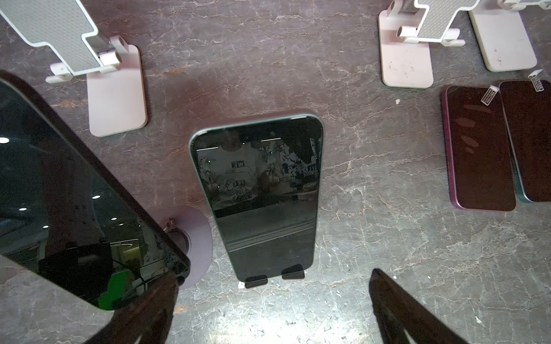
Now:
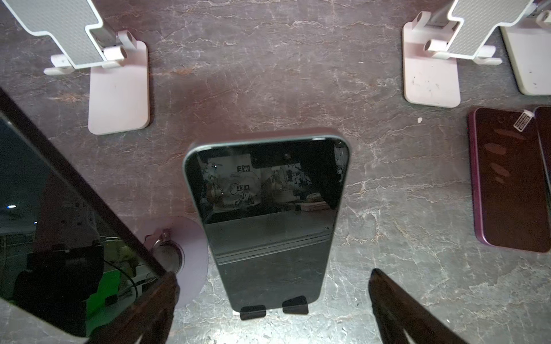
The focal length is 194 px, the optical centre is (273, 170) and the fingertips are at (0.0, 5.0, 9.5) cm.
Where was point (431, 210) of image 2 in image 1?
[411, 182]
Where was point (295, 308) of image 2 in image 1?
[293, 274]
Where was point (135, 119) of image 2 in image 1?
[133, 119]
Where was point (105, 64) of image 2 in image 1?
[102, 69]
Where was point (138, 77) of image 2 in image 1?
[133, 79]
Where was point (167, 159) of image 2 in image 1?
[167, 154]
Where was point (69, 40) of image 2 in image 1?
[67, 49]
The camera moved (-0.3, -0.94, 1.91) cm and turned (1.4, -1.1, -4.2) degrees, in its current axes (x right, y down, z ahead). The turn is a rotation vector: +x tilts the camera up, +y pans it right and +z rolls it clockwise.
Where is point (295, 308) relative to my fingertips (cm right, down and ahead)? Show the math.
Match in image 1: (293, 274)
Lens distortion: small
Corrected for the turn = (293, 274) rotated by (-1.4, 1.1, 4.2) degrees = (289, 282)
Shift in y = 282 − 308 = -26 px
Pixels from centre = 282 − 170 = 112 px
Depth = (focal length × move down − pixels from centre × move ahead) / shift = (194 × (-0.94) − 112 × 1.91) / (-26) = (-182.36 − 213.92) / (-26) = -396.28 / (-26) = 15.2 cm
Right of the camera ≈ 1.7 cm
Down from the camera ≈ 10.2 cm
Offset = (right, down, depth) − fingertips = (1.7, 10.2, 15.2) − (0.0, 5.0, 9.5) = (1.7, 5.2, 5.7) cm
If I closed now, would that point be between the fingertips? no
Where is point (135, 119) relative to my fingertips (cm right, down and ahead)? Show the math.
Match in image 1: (133, 119)
Lens distortion: small
Corrected for the turn = (133, 119) rotated by (-1.4, 1.1, 4.2) degrees = (143, 115)
Shift in x = 143 − 135 = 8 px, too small to triangulate
Depth ≈ 21.9 cm
Right of the camera ≈ -15.7 cm
Down from the camera ≈ -5.4 cm
Offset = (right, down, depth) − fingertips = (-15.7, -5.4, 21.9) − (0.0, 5.0, 9.5) = (-15.7, -10.4, 12.4) cm
If I closed now, would that point be between the fingertips? no
